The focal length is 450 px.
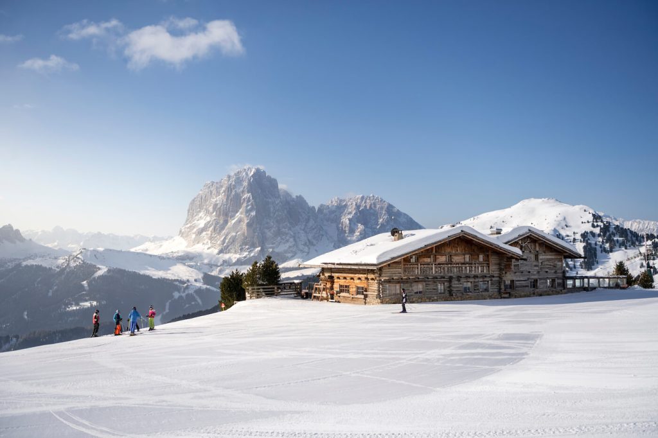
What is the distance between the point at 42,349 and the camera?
1925 cm

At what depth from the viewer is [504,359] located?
46.2 ft

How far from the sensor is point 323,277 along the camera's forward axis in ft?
136

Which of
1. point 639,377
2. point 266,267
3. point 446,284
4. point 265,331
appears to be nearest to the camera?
point 639,377

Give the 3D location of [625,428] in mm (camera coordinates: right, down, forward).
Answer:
(5178, 3663, 7867)

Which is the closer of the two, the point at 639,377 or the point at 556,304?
the point at 639,377

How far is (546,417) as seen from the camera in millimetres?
8648

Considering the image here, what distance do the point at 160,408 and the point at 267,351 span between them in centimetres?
670

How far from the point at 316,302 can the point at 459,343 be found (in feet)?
69.1

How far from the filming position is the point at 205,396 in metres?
10.9

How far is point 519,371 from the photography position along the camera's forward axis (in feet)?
40.7

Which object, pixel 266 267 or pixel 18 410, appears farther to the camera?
pixel 266 267

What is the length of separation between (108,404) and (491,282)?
115ft

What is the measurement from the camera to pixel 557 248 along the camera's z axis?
149 ft

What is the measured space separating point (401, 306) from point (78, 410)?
919 inches

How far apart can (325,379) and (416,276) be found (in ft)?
81.5

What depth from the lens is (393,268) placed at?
35.2 metres

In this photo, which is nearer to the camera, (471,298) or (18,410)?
(18,410)

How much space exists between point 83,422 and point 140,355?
7.83 metres

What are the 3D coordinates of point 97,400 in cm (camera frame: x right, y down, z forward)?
(-560, 440, 1091)

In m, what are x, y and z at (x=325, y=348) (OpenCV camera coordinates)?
(-0.13, 4.84, 16.83)

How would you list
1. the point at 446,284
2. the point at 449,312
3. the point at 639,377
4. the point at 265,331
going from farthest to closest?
the point at 446,284, the point at 449,312, the point at 265,331, the point at 639,377

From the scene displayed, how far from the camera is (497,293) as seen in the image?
3969cm
